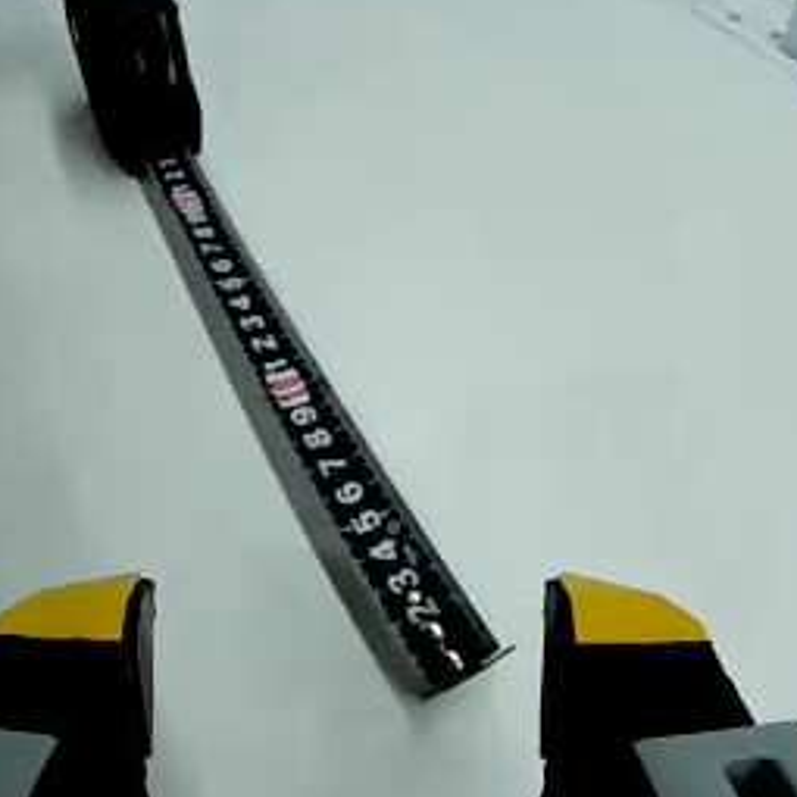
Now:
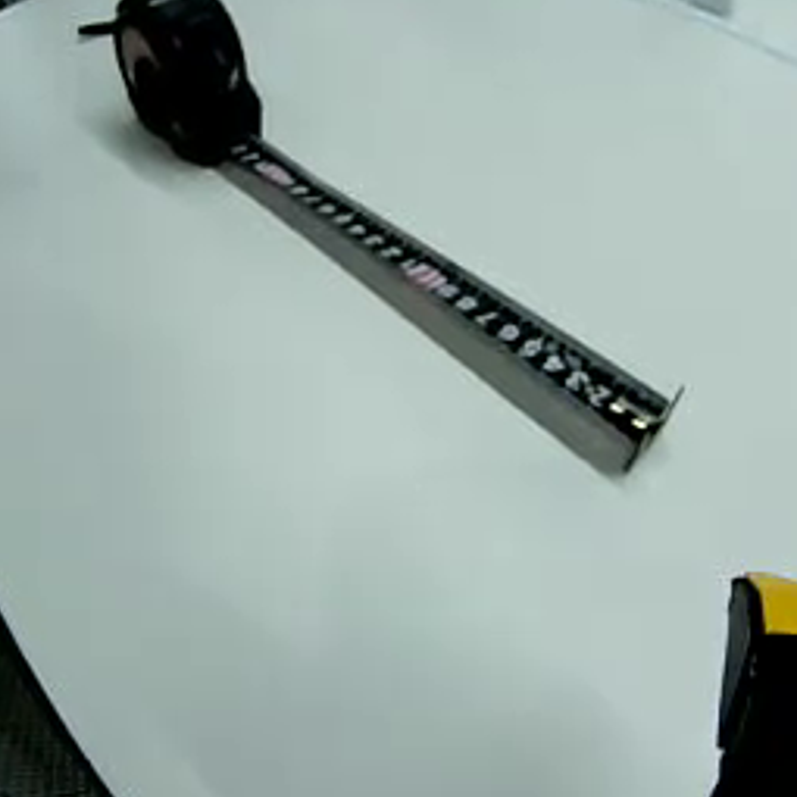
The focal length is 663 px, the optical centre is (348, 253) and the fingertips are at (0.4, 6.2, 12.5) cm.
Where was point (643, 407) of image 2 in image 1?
[470, 640]
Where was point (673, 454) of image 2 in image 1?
[490, 702]
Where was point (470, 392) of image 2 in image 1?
[293, 548]
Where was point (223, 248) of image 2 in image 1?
[112, 278]
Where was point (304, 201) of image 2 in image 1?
[202, 248]
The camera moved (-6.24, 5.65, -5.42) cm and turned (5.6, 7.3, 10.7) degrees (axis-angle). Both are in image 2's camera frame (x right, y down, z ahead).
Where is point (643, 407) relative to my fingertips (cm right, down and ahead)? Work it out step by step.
Match in image 1: (470, 640)
Lens distortion: too large to triangulate
Depth by eye ~ 19.2 cm
Right of the camera ~ 9.4 cm
Down from the camera ~ 4.9 cm
Offset = (right, down, depth) - fingertips = (9.4, 4.9, 19.2) - (0.4, 6.2, 12.5) = (9.0, -1.3, 6.7) cm
Between the fingers? no
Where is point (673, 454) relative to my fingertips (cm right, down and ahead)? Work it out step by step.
Match in image 1: (490, 702)
Lens distortion: too large to triangulate
Depth by eye ~ 18.5 cm
Right of the camera ~ 10.3 cm
Down from the camera ~ 6.4 cm
Offset = (right, down, depth) - fingertips = (10.3, 6.4, 18.5) - (0.4, 6.2, 12.5) = (9.9, 0.2, 6.0) cm
Between the fingers? no
